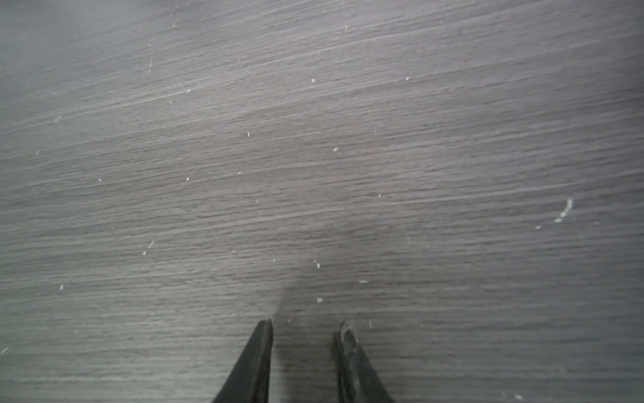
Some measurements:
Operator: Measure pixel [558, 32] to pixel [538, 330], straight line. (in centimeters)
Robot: About 13.8 cm, straight-line.
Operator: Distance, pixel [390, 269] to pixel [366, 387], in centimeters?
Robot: Straight line: 4.8 cm.
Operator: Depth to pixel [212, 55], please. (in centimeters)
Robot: Maybe 16.0 cm.
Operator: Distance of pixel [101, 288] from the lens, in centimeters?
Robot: Estimated at 12.5 cm.
